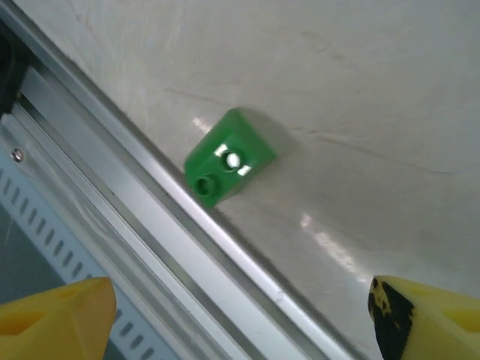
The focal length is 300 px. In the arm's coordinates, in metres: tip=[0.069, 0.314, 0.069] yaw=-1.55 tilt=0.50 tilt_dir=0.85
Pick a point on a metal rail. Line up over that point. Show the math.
Metal rail: at (151, 226)
Spot straight below the gripper: (284, 237)
Offset right in the image ≈ -0.078 m
Offset up in the image ≈ 0.000 m
Image right, in the arm's axes = (cos(yaw), sin(yaw)) = (cos(-1.55), sin(-1.55)) = (0.021, -1.000)
Image up, in the arm's axes = (-sin(yaw), cos(yaw)) = (1.000, 0.021)
Move = offset right · image right + offset up · image up = -0.078 · (0.021, -1.000) + 0.000 · (1.000, 0.021) = (-0.002, 0.078) m
Goal = tip + move = (0.069, 0.314) + (-0.002, 0.078) = (0.067, 0.392) m
Length of the move = √((-0.002)² + 0.078²) = 0.078 m
Already lined up (within 0.02 m)? 0.078 ≥ 0.02, so no
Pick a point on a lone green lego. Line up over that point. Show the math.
Lone green lego: at (229, 157)
Spot straight below the gripper: (284, 237)
Offset right in the image ≈ -0.016 m
Offset up in the image ≈ 0.040 m
Image right, in the arm's axes = (cos(yaw), sin(yaw)) = (cos(-1.55), sin(-1.55)) = (0.021, -1.000)
Image up, in the arm's axes = (-sin(yaw), cos(yaw)) = (1.000, 0.021)
Move = offset right · image right + offset up · image up = -0.016 · (0.021, -1.000) + 0.040 · (1.000, 0.021) = (0.040, 0.017) m
Goal = tip + move = (0.069, 0.314) + (0.040, 0.017) = (0.109, 0.331) m
Length of the move = √(0.040² + 0.017²) = 0.043 m
Already lined up (within 0.02 m)? 0.043 ≥ 0.02, so no
